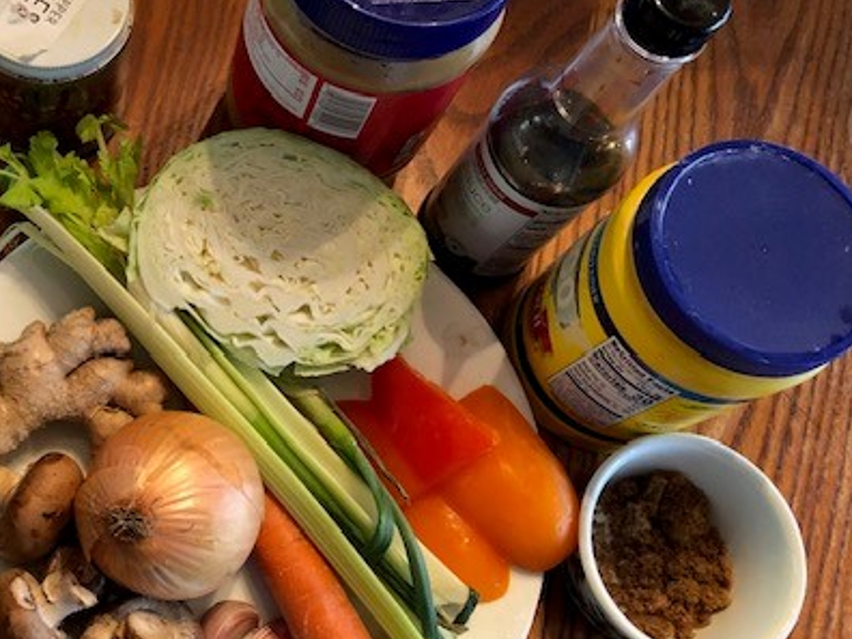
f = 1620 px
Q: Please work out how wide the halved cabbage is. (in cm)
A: 11.3 centimeters
